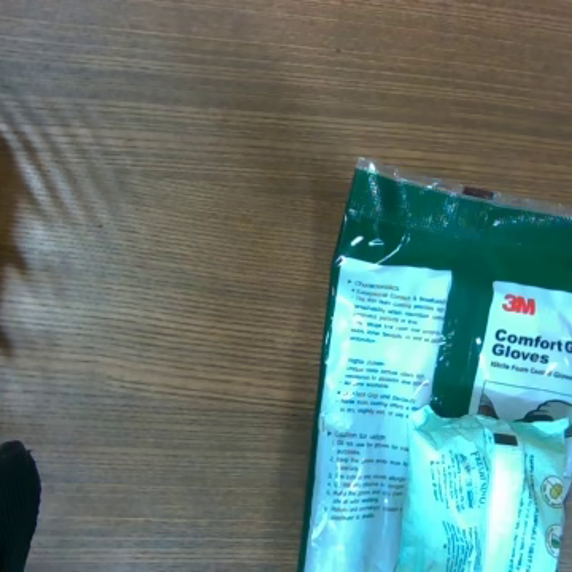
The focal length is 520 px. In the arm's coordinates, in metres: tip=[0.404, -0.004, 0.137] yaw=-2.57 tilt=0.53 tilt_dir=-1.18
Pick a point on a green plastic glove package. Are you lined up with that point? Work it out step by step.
Green plastic glove package: at (474, 269)
Spot straight below the gripper: (297, 379)
Offset right in the picture ≈ 0.078 m
Offset up in the picture ≈ 0.052 m
Picture right, in the arm's axes = (cos(yaw), sin(yaw)) = (cos(-2.57), sin(-2.57)) = (-0.841, -0.541)
Picture up, in the arm's axes = (-sin(yaw), cos(yaw)) = (0.541, -0.841)
Move = offset right × picture right + offset up × picture up = 0.078 × (-0.841, -0.541) + 0.052 × (0.541, -0.841) = (-0.037, -0.086) m
Target = tip + move = (0.404, -0.004) + (-0.037, -0.086) = (0.367, -0.090) m
Distance to move = √((-0.037)² + (-0.086)²) = 0.094 m
Lined up (within 0.02 m)? 0.094 ≥ 0.02, so no
